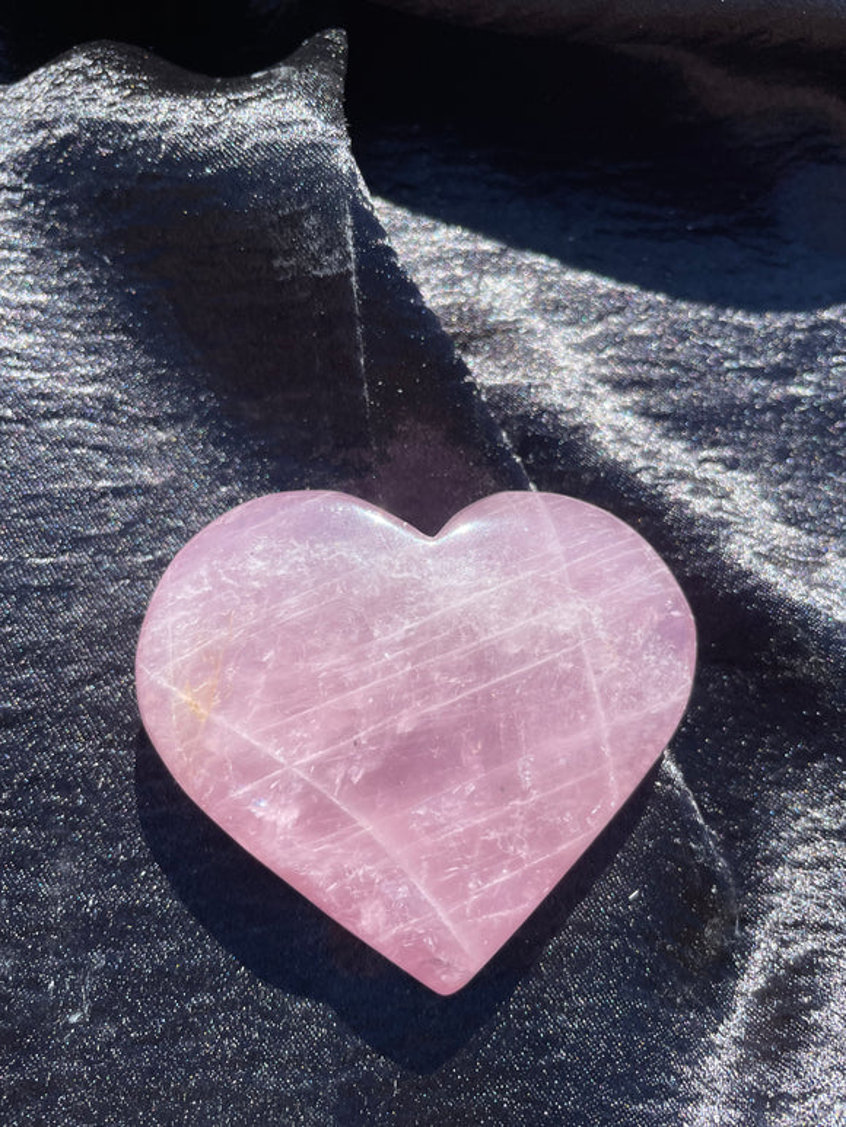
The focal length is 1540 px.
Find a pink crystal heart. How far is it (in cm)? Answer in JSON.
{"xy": [417, 703], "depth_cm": 21.3}
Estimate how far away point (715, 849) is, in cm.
22.3
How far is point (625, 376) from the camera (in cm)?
25.3
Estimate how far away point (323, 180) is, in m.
0.241
